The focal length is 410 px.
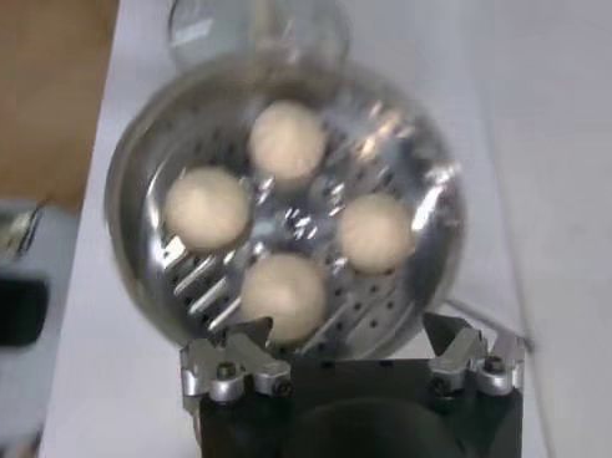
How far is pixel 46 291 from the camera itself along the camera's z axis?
1000mm

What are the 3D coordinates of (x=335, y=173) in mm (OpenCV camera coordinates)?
(33, -59, 436)

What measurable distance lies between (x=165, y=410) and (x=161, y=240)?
216 mm

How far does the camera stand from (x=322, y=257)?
0.40m

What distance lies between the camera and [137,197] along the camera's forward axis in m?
0.38

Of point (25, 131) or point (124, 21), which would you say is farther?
point (25, 131)

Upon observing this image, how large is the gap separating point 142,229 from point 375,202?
0.21m

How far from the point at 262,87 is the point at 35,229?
0.91m

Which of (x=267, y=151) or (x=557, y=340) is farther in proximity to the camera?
(x=557, y=340)

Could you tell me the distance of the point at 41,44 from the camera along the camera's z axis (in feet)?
4.97

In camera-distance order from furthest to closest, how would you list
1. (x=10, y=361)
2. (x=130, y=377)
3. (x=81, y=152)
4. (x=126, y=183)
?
(x=81, y=152)
(x=10, y=361)
(x=130, y=377)
(x=126, y=183)

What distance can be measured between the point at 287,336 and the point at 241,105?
242mm

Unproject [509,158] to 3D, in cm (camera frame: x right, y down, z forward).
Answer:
(31.8, -11.0, 61.8)

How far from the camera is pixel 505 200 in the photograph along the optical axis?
0.59 metres

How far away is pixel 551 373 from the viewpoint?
51.3 centimetres

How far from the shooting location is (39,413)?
3.036 ft

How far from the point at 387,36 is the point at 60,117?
1.20 meters

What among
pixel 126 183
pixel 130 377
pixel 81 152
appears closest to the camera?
pixel 126 183

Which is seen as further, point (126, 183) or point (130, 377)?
point (130, 377)

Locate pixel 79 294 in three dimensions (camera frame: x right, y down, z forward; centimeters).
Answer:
(-27.5, 8.0, 51.8)

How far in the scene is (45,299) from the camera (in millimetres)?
990

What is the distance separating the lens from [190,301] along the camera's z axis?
1.238ft

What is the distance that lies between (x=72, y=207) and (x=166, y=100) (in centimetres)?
112.6
